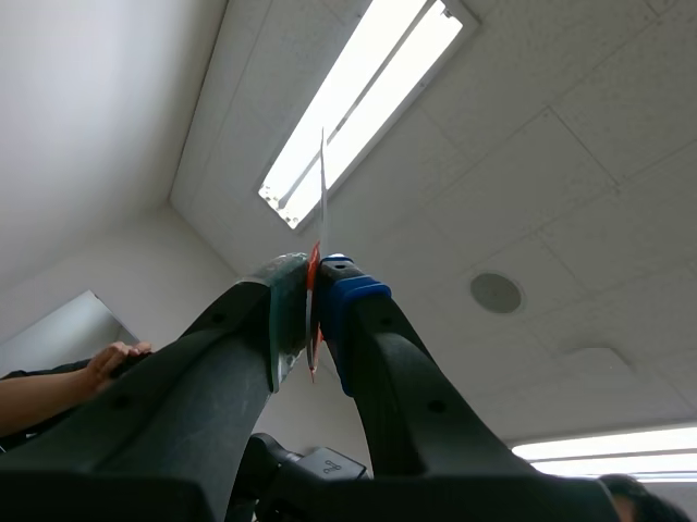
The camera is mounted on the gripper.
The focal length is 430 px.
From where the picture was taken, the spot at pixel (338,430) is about 95.1 inches away.
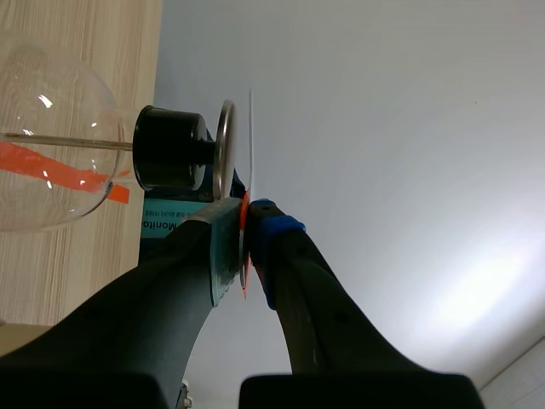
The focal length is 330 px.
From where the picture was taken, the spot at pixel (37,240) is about 10.1 inches away.
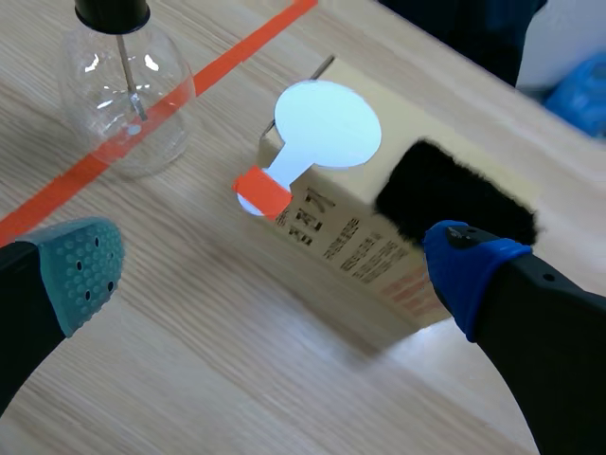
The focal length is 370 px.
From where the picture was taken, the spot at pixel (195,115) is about 13.6 inches away.
